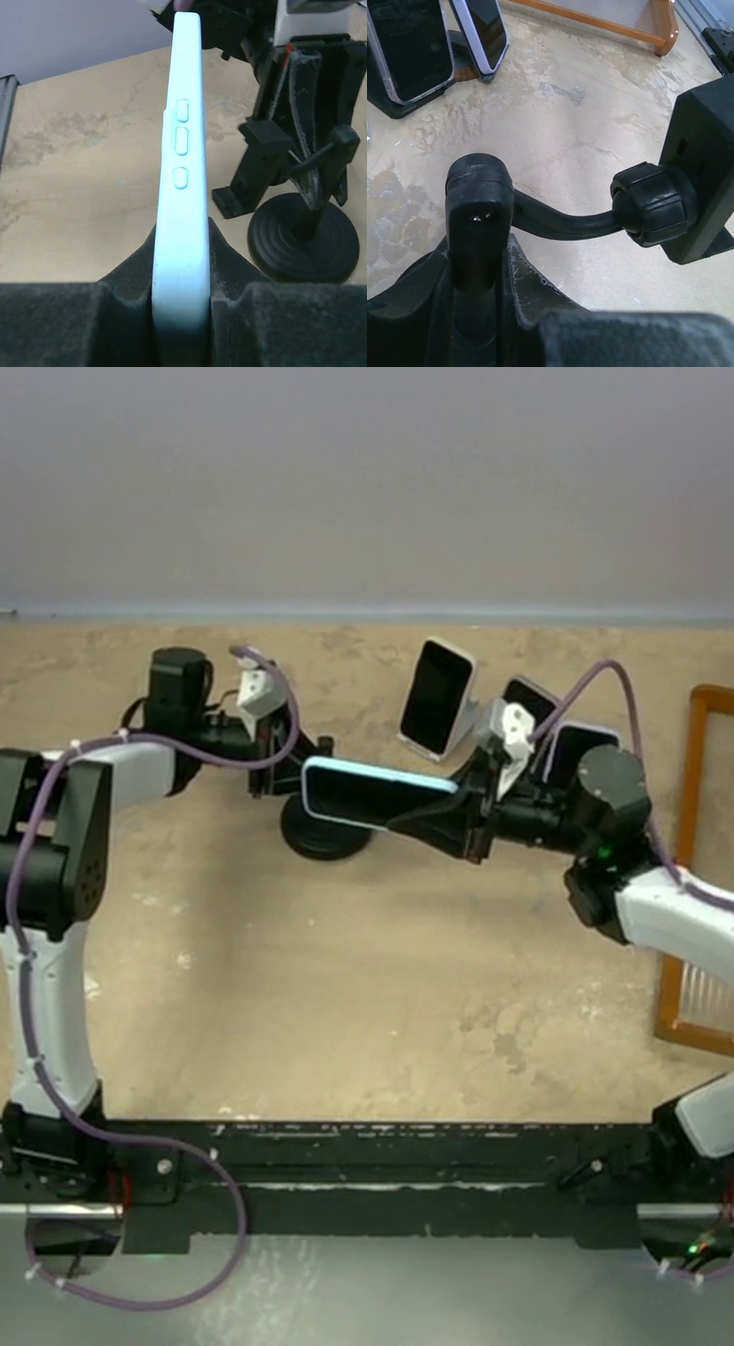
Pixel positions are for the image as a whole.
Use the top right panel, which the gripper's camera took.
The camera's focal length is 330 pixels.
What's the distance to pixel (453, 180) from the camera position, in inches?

3.7 inches.

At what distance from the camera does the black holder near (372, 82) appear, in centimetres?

29.4 centimetres.

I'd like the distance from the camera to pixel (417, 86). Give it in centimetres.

27.9 centimetres.

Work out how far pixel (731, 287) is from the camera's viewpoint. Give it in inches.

11.5 inches.

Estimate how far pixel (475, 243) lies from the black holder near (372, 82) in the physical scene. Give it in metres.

0.270 metres.

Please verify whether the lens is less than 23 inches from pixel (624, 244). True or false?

True.

